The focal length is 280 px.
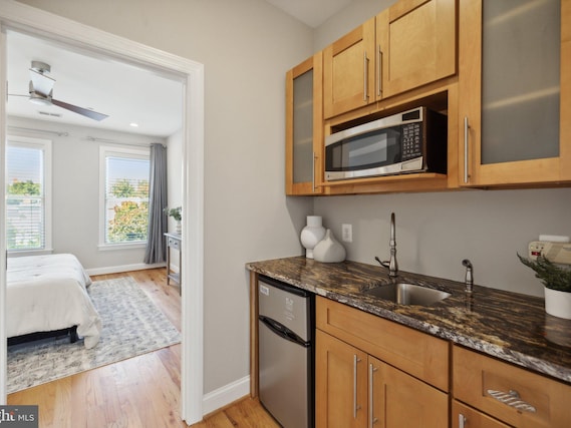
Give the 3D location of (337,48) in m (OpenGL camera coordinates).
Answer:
(0.31, 0.99, -1.69)

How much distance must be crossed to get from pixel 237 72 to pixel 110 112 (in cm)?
346

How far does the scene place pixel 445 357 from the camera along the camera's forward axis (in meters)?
0.94

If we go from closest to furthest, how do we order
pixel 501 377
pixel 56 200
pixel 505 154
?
pixel 501 377, pixel 505 154, pixel 56 200

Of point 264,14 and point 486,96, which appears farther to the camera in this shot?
point 264,14

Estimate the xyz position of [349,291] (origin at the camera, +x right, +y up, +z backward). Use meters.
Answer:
(0.30, -0.36, -1.33)

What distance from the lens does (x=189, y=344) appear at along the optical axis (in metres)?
1.72

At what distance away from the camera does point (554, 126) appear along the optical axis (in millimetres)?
943

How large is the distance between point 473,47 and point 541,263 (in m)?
0.88

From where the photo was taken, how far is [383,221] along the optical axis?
186cm

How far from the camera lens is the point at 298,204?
2.26 m

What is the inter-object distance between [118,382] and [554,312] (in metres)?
2.67

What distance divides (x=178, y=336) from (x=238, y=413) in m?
1.36

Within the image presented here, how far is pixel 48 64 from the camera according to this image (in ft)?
9.49

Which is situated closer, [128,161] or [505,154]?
[505,154]

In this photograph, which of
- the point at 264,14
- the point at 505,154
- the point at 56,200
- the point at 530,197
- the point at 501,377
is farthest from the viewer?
the point at 56,200

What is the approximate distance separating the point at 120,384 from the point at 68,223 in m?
4.02

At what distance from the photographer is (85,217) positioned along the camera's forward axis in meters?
5.18

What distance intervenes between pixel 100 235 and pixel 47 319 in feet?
10.2

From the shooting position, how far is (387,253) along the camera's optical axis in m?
1.82

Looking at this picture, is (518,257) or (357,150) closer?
(518,257)

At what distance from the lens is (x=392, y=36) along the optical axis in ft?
4.59

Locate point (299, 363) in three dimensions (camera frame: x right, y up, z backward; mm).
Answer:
(77, -799, -1510)
